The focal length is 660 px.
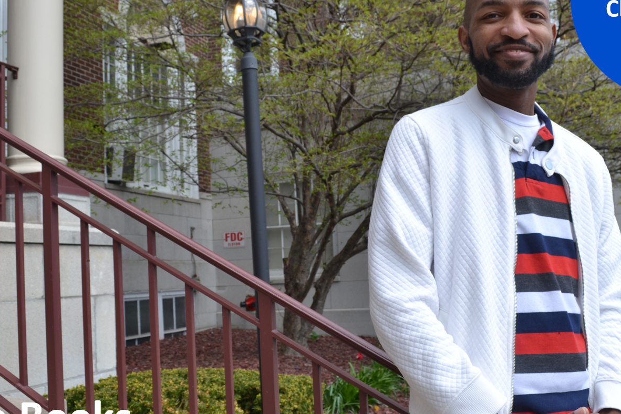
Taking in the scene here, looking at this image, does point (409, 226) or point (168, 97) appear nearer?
point (409, 226)

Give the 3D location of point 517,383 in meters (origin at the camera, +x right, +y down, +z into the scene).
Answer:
(0.49, 0.42, 1.56)

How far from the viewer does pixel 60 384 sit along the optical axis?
2465 millimetres

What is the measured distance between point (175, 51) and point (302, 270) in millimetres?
3085

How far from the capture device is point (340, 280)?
11686 mm

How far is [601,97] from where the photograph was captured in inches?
263

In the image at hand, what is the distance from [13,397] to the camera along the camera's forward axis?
10.2 ft

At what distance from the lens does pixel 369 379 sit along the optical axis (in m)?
6.40

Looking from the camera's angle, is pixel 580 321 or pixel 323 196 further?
pixel 323 196

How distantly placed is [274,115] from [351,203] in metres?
3.63

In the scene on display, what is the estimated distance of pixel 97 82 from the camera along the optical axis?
872 centimetres

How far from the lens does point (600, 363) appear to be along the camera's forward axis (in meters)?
1.75

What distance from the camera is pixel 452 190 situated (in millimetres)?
1705

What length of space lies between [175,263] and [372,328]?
3741 millimetres

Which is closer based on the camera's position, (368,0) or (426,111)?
(426,111)

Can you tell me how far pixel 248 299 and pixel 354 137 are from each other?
2.11 meters

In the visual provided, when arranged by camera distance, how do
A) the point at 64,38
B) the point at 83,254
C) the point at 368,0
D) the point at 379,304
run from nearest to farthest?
the point at 379,304 < the point at 83,254 < the point at 368,0 < the point at 64,38

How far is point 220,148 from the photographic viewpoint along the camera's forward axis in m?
12.0

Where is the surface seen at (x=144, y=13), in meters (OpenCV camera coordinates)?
(-1.85, -2.16, 7.38)

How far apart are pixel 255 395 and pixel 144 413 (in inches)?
24.9

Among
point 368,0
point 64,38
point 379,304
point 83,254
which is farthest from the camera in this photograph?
point 64,38

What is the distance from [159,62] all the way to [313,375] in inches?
244

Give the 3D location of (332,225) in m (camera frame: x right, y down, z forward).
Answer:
(0.27, 0.23, 8.13)
